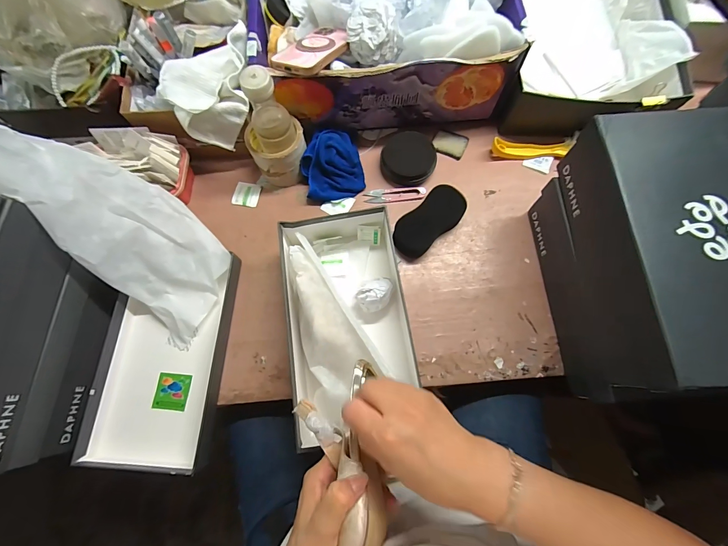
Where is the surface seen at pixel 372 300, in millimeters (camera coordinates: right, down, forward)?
(12, 38, 461)

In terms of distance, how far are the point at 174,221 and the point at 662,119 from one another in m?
0.62

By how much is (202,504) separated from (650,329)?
117.3cm

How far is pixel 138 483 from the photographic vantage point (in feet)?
3.46

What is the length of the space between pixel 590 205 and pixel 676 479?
4.302 ft

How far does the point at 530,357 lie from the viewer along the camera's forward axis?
0.49m

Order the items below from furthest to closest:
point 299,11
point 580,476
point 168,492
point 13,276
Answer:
point 168,492 → point 580,476 → point 299,11 → point 13,276

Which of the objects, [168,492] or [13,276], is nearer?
[13,276]

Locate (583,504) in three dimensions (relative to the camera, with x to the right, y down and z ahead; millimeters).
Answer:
(160, 169, 242)

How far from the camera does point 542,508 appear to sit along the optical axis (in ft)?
0.81

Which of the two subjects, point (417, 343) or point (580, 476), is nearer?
point (417, 343)

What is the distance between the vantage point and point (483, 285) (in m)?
0.52

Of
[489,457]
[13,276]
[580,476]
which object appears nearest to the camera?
[489,457]

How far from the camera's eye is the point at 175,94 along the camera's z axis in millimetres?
484

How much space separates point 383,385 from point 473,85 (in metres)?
0.47

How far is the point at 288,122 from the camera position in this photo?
49.0 cm

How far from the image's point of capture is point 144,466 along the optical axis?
1.418ft

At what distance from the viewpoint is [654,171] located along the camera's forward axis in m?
0.35

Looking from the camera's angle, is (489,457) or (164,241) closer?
(489,457)

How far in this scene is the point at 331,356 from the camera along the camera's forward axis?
0.42m

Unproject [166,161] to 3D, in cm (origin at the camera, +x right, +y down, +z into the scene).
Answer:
(-30.1, -17.1, 50.6)

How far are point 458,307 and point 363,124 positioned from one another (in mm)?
354

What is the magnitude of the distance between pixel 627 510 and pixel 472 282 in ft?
1.05
